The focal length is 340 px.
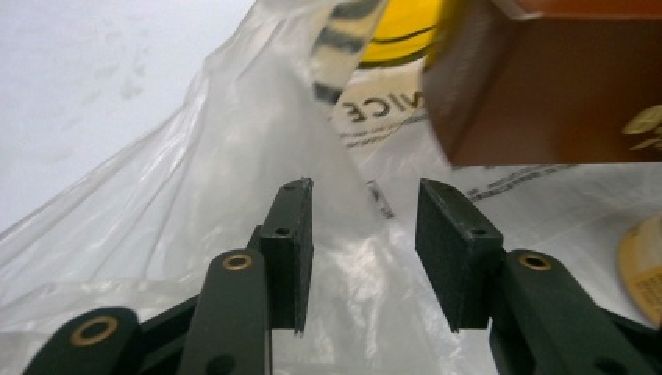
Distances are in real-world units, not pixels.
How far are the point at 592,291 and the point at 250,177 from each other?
15.5cm

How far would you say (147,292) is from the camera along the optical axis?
0.118m

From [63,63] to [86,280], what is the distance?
176mm

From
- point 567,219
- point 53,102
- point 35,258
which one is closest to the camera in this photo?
point 35,258

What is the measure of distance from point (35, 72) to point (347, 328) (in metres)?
0.253

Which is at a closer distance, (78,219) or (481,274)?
(481,274)

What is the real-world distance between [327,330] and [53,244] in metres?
0.128

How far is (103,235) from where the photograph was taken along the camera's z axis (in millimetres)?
149

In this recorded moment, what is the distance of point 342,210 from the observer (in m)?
0.151

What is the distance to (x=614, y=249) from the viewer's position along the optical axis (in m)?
0.154

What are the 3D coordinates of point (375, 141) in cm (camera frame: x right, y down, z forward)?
(2.4, -2.6, 18.7)

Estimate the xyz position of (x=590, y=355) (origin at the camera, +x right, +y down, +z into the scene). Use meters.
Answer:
(0.036, 0.023, 0.047)

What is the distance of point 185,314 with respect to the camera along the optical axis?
65 millimetres

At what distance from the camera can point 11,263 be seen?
0.458 feet

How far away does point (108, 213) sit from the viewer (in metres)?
0.156

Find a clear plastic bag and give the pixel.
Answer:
(194, 194)

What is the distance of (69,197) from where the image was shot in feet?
0.525

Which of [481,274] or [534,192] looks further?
[534,192]

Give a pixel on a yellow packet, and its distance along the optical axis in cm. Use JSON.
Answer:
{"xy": [398, 30], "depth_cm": 20.2}
